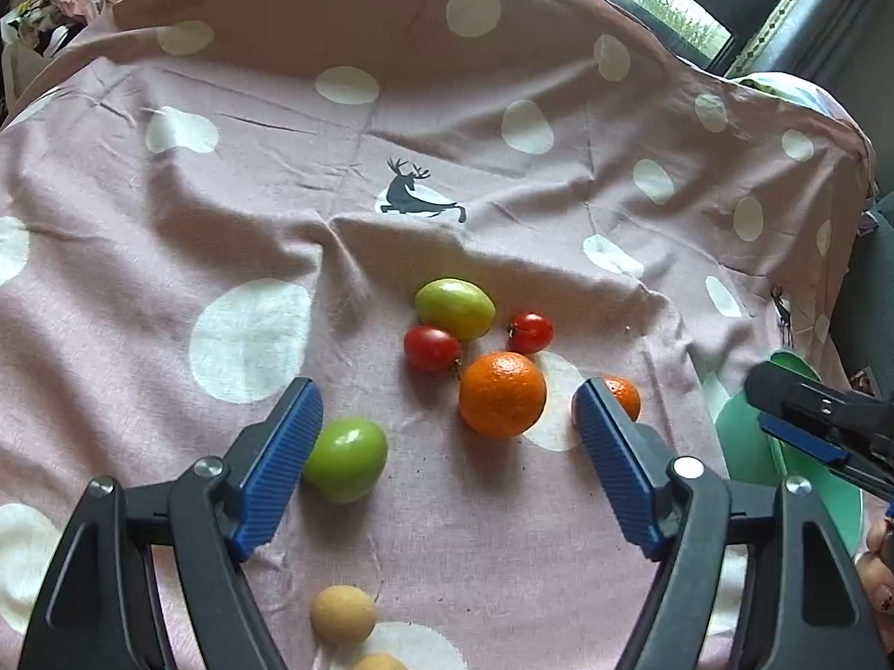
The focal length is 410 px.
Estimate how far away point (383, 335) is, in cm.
23.0
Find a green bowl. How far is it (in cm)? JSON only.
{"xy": [757, 458], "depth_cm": 19.8}
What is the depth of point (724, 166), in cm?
52.1
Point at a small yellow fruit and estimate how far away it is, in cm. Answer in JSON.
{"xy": [343, 613], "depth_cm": 11.4}
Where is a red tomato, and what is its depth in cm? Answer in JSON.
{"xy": [433, 349], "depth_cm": 21.5}
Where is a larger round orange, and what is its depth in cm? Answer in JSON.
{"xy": [504, 388], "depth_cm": 19.3}
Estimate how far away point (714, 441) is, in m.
0.232
